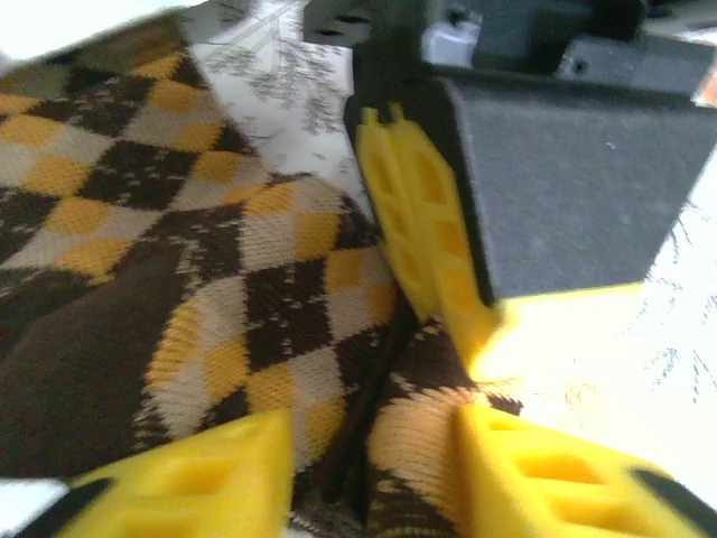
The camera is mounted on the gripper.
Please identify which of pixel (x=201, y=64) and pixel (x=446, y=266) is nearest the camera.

pixel (x=446, y=266)

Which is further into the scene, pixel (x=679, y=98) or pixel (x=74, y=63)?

pixel (x=74, y=63)

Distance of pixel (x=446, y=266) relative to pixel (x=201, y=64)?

approx. 0.124 m

